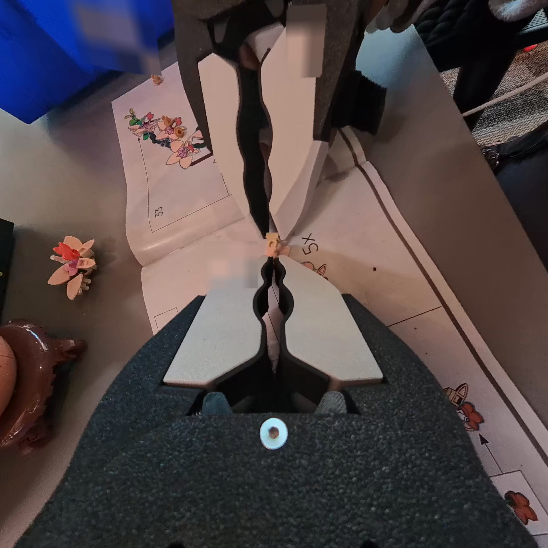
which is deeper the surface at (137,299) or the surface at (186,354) The surface at (137,299).
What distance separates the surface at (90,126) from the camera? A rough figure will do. ~23 centimetres.
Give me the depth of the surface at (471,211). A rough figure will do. ~13 centimetres.
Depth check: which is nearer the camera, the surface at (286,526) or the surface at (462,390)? The surface at (286,526).
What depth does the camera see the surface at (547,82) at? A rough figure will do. ~84 centimetres.
